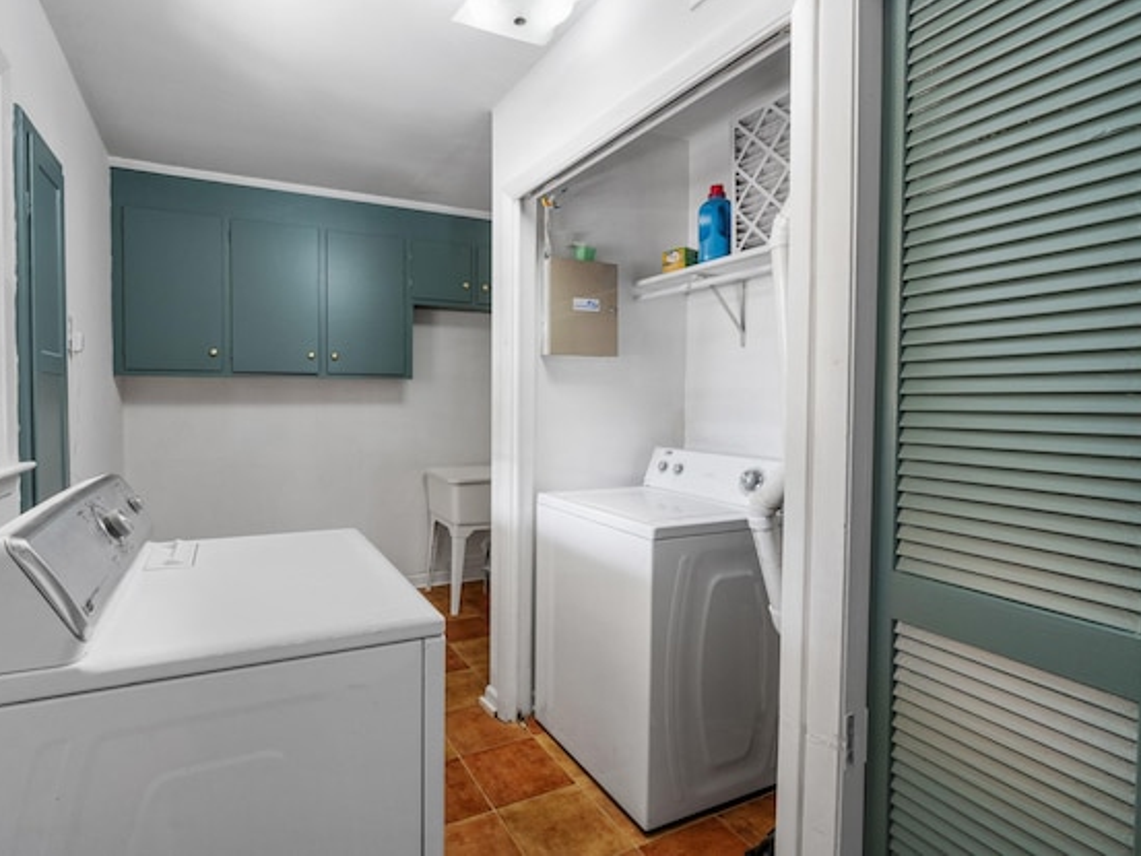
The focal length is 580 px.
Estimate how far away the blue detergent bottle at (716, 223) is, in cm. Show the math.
Edge pixels: (714, 183), (714, 259)
True size: about 26.4 cm
Apparent size = 259 - 183 = 76 px
Depth = focal length * true size / apparent size = 580 * 26.4 / 76 = 201.5 cm
